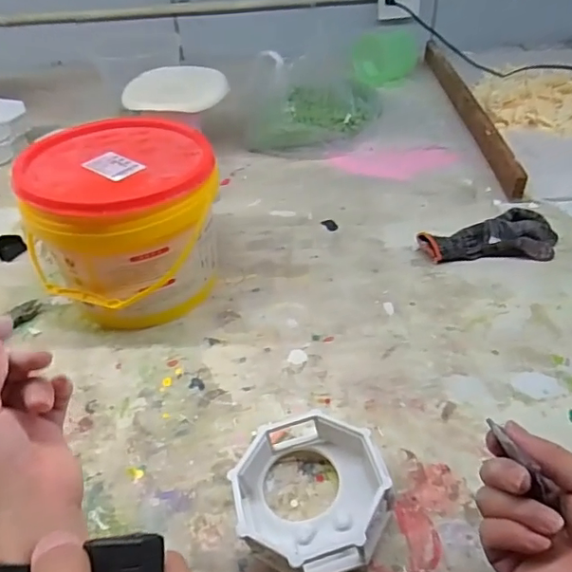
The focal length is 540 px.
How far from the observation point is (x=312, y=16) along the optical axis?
1.19 meters

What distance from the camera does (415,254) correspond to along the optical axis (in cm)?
67.8

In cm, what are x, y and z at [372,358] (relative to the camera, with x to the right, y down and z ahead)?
(8.9, 7.4, 55.3)

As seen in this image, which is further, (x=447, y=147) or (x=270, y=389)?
(x=447, y=147)

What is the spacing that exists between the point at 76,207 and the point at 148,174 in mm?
87

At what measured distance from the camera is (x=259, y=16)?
3.992ft

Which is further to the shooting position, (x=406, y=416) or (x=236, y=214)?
(x=236, y=214)

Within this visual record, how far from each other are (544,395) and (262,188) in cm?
48.7

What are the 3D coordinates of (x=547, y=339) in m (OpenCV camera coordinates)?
(0.273, 0.055, 0.560)

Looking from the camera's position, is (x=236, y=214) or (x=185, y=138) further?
(x=236, y=214)

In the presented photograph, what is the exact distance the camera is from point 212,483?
45.6 centimetres

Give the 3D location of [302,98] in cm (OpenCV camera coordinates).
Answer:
(2.6, -30.5, 87.2)

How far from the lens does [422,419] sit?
49.5 centimetres

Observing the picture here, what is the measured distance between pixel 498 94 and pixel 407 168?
244mm

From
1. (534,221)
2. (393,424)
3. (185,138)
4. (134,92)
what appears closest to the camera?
(393,424)

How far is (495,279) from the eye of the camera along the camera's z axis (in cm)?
64.3

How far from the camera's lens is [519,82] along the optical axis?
1.00 metres

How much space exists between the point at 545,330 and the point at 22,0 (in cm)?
130.2

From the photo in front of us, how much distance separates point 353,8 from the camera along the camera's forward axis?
117.7cm

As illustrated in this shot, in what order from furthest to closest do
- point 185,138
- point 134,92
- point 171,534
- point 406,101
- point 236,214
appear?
1. point 406,101
2. point 134,92
3. point 236,214
4. point 185,138
5. point 171,534

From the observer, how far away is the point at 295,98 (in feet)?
2.87

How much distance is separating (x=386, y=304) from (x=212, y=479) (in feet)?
0.91

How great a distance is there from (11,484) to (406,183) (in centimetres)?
69.0
